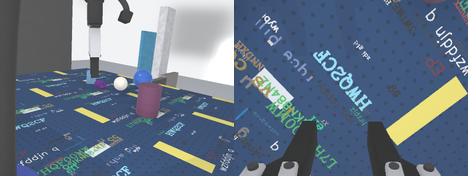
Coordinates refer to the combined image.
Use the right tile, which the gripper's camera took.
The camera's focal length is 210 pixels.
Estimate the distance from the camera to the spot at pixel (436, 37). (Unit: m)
approximately 0.192 meters

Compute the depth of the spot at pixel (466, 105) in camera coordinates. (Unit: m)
approximately 0.208 meters

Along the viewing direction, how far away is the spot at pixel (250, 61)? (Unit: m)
approximately 0.188 meters

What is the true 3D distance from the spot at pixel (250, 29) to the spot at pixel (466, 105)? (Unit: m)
approximately 0.216 meters

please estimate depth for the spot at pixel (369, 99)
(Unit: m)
approximately 0.201 meters

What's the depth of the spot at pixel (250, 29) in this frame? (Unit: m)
approximately 0.182 meters

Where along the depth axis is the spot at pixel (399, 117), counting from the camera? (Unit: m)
approximately 0.207 meters

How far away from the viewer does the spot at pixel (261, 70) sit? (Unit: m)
approximately 0.190 meters

